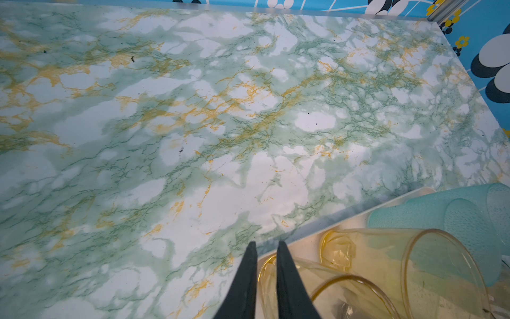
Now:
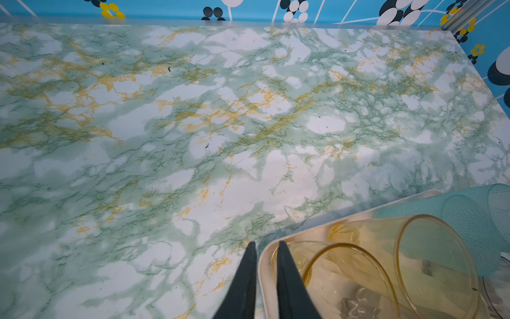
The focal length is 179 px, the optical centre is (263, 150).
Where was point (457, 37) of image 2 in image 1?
[442, 28]
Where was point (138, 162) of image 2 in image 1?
[95, 173]
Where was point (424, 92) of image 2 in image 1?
[413, 84]
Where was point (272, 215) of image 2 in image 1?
[259, 226]
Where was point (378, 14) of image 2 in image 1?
[367, 2]
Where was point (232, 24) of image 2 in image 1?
[209, 8]
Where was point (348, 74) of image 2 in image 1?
[338, 66]
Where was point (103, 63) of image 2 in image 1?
[45, 51]
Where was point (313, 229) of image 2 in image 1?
[304, 239]
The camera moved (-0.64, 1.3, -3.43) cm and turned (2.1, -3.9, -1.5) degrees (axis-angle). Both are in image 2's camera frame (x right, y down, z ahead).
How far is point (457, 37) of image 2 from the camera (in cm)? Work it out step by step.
Match in image 1: (442, 28)
Lens distortion: small, but non-square pixels can throw off triangulation
Estimated depth: about 60.1 cm
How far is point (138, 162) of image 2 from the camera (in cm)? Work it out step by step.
Match in image 1: (95, 173)
Lens distortion: small
Corrected for the turn = (95, 173) rotated by (-2.1, 3.9, 1.5) degrees = (115, 174)
Parallax in x = 115 - 138 = -23 px
Pixels from centre = 115 - 263 = -148 px
Depth = (focal length * move right - pixels from centre * move ahead) / parallax = (179 * (-0.64) - (-148) * (-3.43)) / (-23) = (-114.56 - 507.64) / (-23) = -622.2 / (-23) = 27.1 cm
